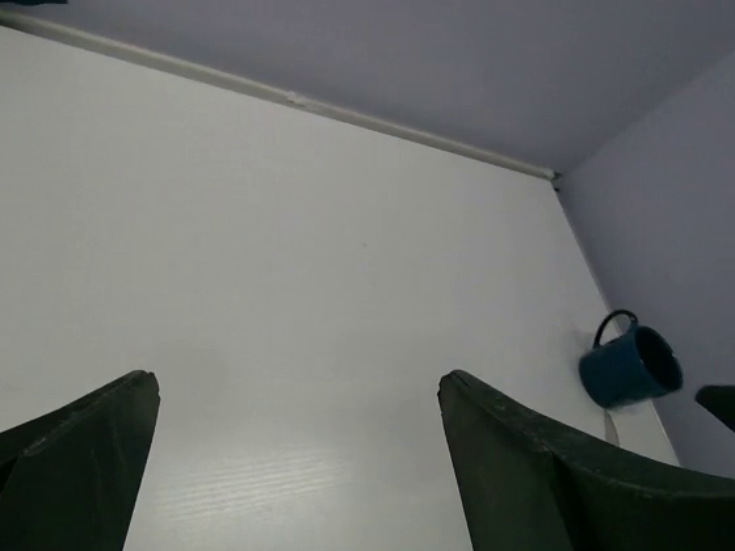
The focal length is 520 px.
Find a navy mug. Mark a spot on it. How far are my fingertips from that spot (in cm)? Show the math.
Where the fingertips would meet: at (298, 378), depth ≈ 14.9 cm
Navy mug: at (628, 370), depth ≈ 62.3 cm
Forward = object depth - fingertip depth = 62.3 - 14.9 = 47.4 cm
Right of the fingertips ≈ 38.4 cm
Down from the fingertips ≈ 4.3 cm
Straight-line distance = √(forward² + right² + down²) = √(47.4² + 38.4² + 4.3²) = 61.2 cm
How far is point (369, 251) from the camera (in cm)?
57.6
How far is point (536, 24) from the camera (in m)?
0.625
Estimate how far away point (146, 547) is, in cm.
34.1
